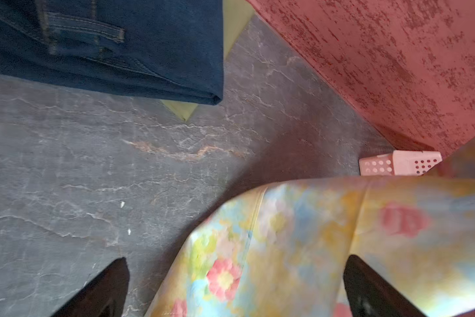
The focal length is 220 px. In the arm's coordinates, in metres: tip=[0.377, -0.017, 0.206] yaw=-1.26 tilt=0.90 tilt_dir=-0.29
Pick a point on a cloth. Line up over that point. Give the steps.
Cloth: pixel (230, 279)
Going straight down, the gripper lands at: (137, 224)
Offset right in the image ≈ 0.087 m
Offset up in the image ≈ -0.052 m
Image right, in the arm's axes = (cos(yaw), sin(yaw)) = (cos(-1.26), sin(-1.26)) = (0.306, -0.952)
Image up, in the arm's axes = (-sin(yaw), cos(yaw)) = (0.952, 0.306)
Move = offset right × image right + offset up × image up = 0.087 × (0.306, -0.952) + (-0.052) × (0.952, 0.306) = (-0.023, -0.099) m
Goal = tip + move = (0.377, -0.017) + (-0.023, -0.099) = (0.354, -0.116) m
Distance to move = √((-0.023)² + (-0.099)²) = 0.102 m
Lined up to begin with (within 0.02 m)? 0.102 ≥ 0.02, so no
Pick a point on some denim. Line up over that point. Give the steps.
Denim: pixel (95, 18)
Going straight down, the gripper lands at: (137, 224)
Offset right in the image ≈ -0.067 m
Offset up in the image ≈ 0.181 m
Image right, in the arm's axes = (cos(yaw), sin(yaw)) = (cos(-1.26), sin(-1.26)) = (0.306, -0.952)
Image up, in the arm's axes = (-sin(yaw), cos(yaw)) = (0.952, 0.306)
Move = offset right × image right + offset up × image up = -0.067 × (0.306, -0.952) + 0.181 × (0.952, 0.306) = (0.152, 0.119) m
Goal = tip + move = (0.377, -0.017) + (0.152, 0.119) = (0.529, 0.102) m
Distance to move = √(0.152² + 0.119²) = 0.193 m
Lined up to begin with (within 0.02 m)? 0.193 ≥ 0.02, so no
